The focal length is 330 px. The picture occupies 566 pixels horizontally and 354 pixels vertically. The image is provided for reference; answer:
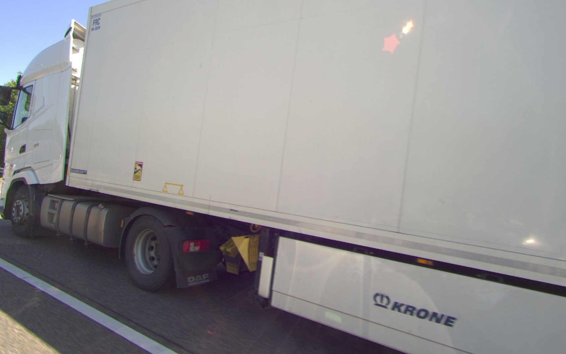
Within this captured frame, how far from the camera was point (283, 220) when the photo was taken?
3.16 meters

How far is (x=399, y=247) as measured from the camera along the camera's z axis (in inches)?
99.6

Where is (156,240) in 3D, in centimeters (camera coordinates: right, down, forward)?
(-177, 86, 463)

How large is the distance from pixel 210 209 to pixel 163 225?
140 cm

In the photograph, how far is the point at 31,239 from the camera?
21.3 ft

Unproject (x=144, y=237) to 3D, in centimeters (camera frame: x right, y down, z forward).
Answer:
(-186, 79, 446)

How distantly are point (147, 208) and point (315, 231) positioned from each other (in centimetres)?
304

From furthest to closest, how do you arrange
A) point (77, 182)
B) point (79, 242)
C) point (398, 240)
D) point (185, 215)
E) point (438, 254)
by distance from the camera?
point (79, 242), point (77, 182), point (185, 215), point (398, 240), point (438, 254)

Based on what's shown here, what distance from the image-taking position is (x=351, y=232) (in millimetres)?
2806

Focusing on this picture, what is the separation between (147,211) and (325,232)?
353cm

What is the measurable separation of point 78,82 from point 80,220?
2230 mm

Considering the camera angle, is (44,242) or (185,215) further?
(44,242)

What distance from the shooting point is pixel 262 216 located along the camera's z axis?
3.31m

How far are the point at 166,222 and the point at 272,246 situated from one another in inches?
67.6

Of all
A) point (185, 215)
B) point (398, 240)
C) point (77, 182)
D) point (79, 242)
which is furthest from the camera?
point (79, 242)

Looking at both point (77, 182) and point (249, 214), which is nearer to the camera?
point (249, 214)

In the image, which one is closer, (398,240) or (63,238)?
(398,240)

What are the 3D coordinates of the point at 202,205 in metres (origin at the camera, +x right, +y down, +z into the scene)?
(-0.92, 0.32, 3.79)

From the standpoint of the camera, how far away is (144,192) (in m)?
4.42

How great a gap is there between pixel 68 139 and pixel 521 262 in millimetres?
6461

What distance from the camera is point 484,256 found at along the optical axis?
2166 mm

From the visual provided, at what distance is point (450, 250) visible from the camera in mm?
2278

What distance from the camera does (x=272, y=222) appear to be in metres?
3.23
